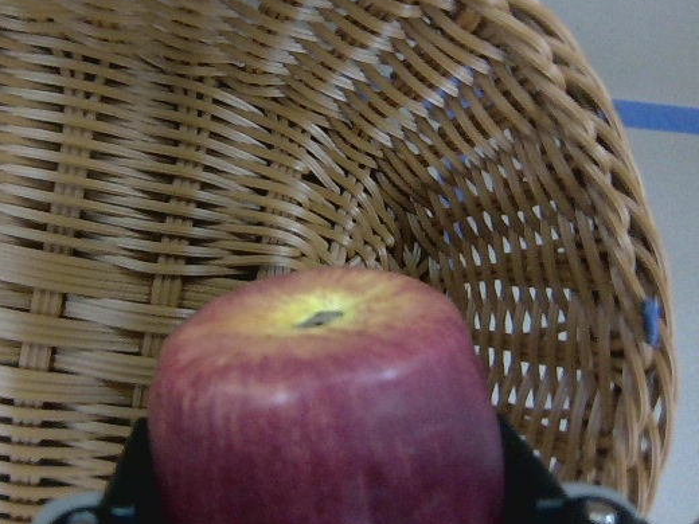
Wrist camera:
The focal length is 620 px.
The red apple at x=320, y=407 sits 0.049 m from the gripper's fingertips.
